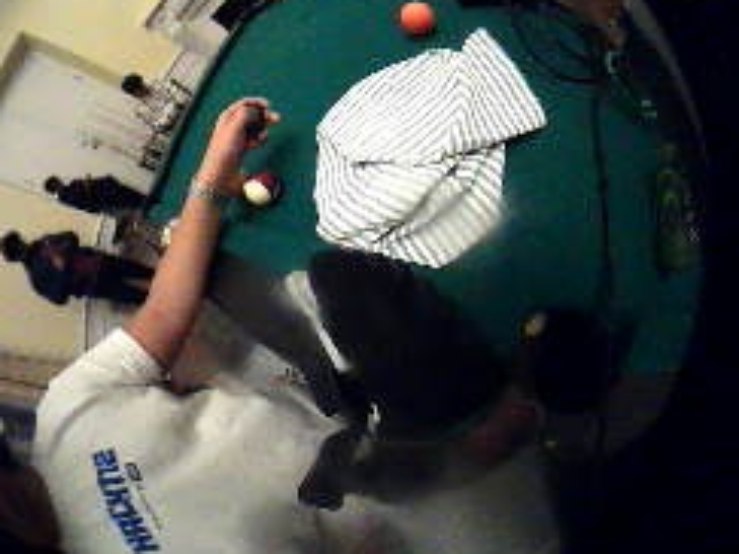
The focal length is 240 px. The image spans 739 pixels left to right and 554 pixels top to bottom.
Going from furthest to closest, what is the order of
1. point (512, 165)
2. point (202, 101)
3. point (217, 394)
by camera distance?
1. point (202, 101)
2. point (217, 394)
3. point (512, 165)

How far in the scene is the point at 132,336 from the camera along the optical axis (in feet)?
0.86

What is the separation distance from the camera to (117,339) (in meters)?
0.25

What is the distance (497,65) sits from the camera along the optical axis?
19.8cm

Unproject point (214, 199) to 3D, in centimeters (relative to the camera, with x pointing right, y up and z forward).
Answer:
(-23.2, 11.3, 29.1)

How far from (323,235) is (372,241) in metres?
0.05

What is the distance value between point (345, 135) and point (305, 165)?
9.6cm

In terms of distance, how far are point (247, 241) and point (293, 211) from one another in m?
0.08

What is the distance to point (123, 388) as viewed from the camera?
0.727 ft

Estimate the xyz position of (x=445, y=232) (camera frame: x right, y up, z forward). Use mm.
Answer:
(79, 43, 239)

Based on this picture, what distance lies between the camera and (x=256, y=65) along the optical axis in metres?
0.48

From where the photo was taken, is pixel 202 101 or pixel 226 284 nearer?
pixel 226 284

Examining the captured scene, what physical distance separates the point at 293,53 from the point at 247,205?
44.8 centimetres

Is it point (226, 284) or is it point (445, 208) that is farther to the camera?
point (226, 284)

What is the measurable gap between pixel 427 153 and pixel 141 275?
7.113ft

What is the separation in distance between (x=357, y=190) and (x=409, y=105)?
5.37 inches

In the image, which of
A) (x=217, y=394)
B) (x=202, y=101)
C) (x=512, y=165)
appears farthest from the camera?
(x=202, y=101)

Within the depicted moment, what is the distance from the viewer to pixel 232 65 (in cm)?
57.7

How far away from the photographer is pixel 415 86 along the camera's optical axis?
247mm

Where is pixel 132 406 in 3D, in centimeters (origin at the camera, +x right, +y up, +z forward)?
(-31.2, -21.2, 20.7)

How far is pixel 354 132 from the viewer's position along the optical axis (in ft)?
0.86

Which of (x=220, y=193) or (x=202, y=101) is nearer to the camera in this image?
(x=220, y=193)

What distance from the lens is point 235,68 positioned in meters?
0.56
